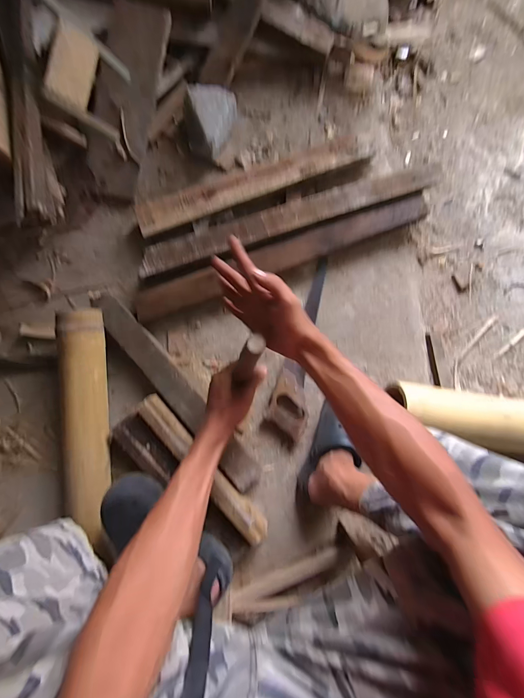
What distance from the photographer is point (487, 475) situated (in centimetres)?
41.7

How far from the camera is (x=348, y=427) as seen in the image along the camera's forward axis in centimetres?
38.0

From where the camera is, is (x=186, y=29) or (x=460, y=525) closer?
(x=460, y=525)

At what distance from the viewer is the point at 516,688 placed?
8.28 inches

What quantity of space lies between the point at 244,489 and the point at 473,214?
2.958 ft

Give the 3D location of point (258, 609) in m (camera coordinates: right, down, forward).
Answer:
(-0.004, 0.502, 0.652)

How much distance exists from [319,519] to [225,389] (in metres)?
0.45

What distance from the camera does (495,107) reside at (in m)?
0.83

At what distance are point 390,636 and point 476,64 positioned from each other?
1.30 metres

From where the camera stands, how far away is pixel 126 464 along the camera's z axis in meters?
0.70

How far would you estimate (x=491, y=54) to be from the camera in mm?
832

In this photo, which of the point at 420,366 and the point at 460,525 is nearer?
the point at 460,525

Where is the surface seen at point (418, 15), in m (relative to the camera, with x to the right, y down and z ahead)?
(0.436, -0.934, 0.820)

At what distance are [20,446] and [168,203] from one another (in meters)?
0.60

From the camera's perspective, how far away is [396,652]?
34.5 cm

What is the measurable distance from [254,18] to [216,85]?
0.16 m

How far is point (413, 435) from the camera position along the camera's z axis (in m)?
0.34

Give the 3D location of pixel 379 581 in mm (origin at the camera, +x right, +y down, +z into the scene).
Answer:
(144, 281, 400)

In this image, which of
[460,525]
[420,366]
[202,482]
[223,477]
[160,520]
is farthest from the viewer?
[420,366]

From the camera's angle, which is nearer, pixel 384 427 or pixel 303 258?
pixel 384 427

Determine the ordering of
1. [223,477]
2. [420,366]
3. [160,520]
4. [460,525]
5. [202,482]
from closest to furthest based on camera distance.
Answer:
[460,525], [160,520], [202,482], [223,477], [420,366]

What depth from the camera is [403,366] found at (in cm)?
75.4

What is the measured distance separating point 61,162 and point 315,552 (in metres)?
1.03
